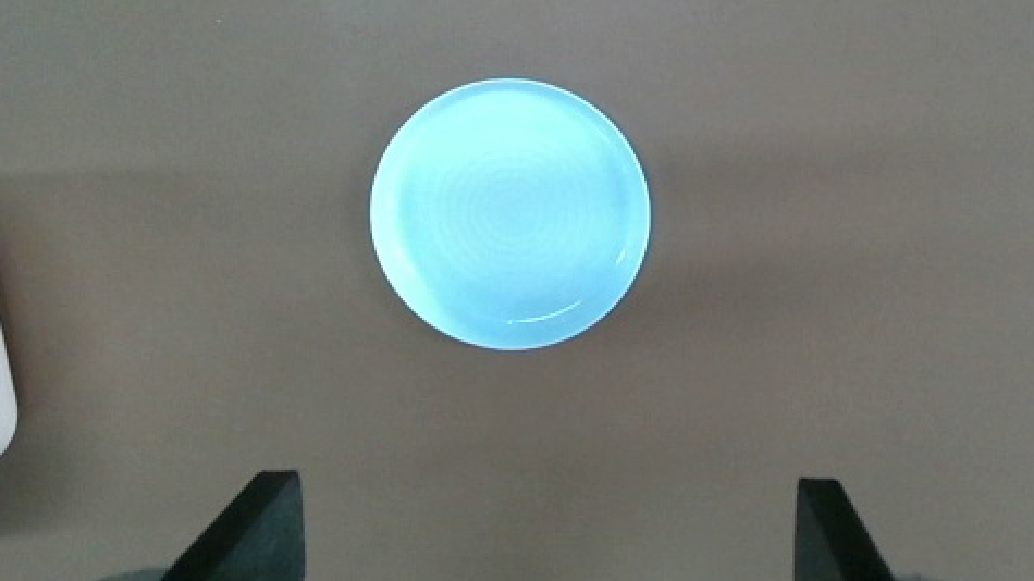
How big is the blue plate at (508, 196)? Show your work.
Physical size ≈ 18.6 cm
Edge pixels: (412, 116), (607, 311)
Size in the image = √((607 - 412)² + (311 - 116)²) = 276 px
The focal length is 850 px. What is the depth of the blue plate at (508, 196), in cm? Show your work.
Distance from the camera = focal length × physical size / size in the image = 850 × 18.6 / 276 = 57.3 cm
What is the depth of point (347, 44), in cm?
55.3
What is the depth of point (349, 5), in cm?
54.8
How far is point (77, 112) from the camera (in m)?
0.55
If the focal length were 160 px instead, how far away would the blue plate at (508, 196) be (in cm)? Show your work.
Distance from the camera = focal length × physical size / size in the image = 160 × 18.6 / 276 = 10.8 cm
